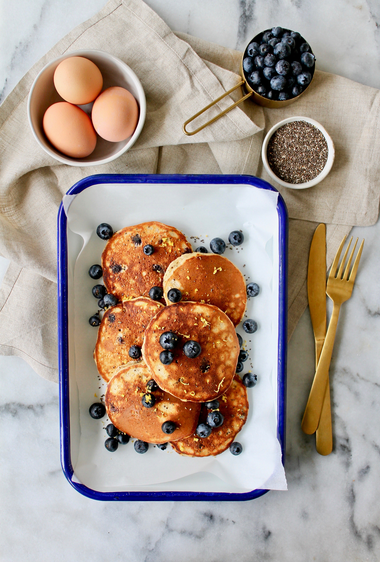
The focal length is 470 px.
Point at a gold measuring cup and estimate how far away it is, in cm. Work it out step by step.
Position in the image: (249, 94)
Edge pixels: (183, 131), (311, 53)
Apparent size = √((311 − 183)² + (131 − 53)²) = 150 px
Physical size ≈ 14.8 cm
Distance from the camera = focal length × physical size / apparent size = 470 × 14.8 / 150 = 46.4 cm
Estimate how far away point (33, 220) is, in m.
0.497
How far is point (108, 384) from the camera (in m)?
0.474
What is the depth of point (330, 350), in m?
0.489
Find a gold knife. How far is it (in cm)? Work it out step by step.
Position in the image: (319, 326)
Edge pixels: (316, 229), (324, 454)
Apparent size = √((324 − 316)² + (454 − 229)²) = 225 px
Physical size ≈ 23.5 cm
Distance from the camera = focal length × physical size / apparent size = 470 × 23.5 / 225 = 49.1 cm
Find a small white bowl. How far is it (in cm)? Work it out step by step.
Position in the image: (52, 96)
Edge pixels: (31, 126), (140, 85)
Apparent size = √((140 − 31)² + (126 − 85)²) = 116 px
Physical size ≈ 11.3 cm
Distance from the camera = focal length × physical size / apparent size = 470 × 11.3 / 116 = 45.8 cm
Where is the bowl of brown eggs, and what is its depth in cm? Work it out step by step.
Position in the image: (86, 108)
Edge pixels: (31, 128), (142, 87)
Apparent size = √((142 − 31)² + (128 − 87)²) = 118 px
Physical size ≈ 11.2 cm
Distance from the camera = focal length × physical size / apparent size = 470 × 11.2 / 118 = 44.6 cm
